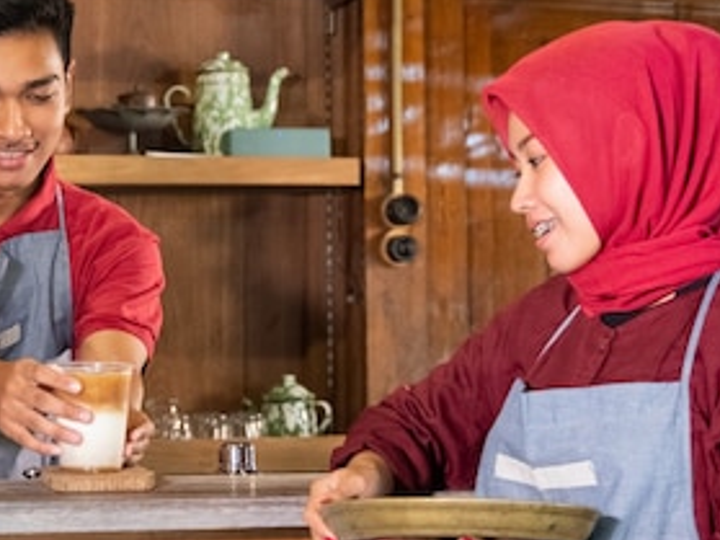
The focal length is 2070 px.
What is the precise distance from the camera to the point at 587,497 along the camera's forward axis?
2067mm

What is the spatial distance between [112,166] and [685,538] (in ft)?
9.84

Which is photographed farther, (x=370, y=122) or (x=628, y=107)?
(x=370, y=122)

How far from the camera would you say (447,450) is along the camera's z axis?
7.67 feet

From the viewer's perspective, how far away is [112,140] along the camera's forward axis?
5096mm

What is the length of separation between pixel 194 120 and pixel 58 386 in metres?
2.70

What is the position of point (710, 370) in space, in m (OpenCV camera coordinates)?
(0.33, 0.09, 1.96)

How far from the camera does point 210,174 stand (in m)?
4.87

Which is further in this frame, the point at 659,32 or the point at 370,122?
the point at 370,122

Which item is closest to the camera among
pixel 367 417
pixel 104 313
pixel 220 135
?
pixel 367 417

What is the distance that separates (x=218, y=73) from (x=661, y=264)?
3.08 m

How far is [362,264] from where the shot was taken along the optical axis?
5.19 m

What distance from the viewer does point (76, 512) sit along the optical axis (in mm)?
2276

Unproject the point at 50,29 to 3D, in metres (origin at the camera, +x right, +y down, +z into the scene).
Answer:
(-0.44, -0.34, 2.91)

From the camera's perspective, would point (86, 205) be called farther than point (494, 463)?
Yes

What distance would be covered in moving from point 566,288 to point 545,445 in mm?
210

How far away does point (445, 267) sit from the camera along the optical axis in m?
5.29

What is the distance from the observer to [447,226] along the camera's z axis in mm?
5298

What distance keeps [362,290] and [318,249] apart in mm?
183

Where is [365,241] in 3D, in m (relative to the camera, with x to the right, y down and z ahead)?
(0.01, -0.07, 5.19)

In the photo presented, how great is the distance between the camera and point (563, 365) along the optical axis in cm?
213

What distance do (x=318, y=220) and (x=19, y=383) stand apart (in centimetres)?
293

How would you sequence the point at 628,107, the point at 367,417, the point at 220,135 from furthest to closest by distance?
1. the point at 220,135
2. the point at 367,417
3. the point at 628,107
